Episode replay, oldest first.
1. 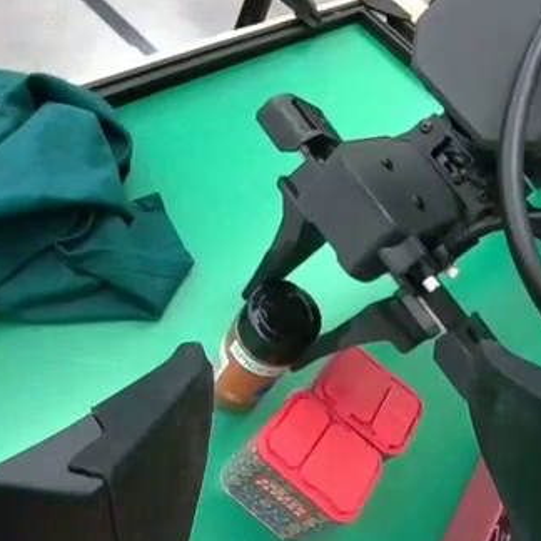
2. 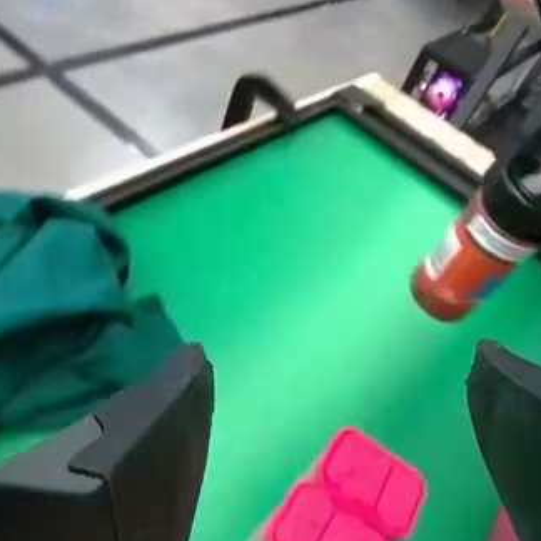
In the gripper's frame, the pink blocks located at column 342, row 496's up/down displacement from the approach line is 0.175 m down.
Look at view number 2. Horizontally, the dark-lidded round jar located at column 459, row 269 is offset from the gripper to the right.
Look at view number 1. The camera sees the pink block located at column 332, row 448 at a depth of 0.296 m.
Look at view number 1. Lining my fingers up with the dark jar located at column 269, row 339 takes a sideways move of 0.021 m left.
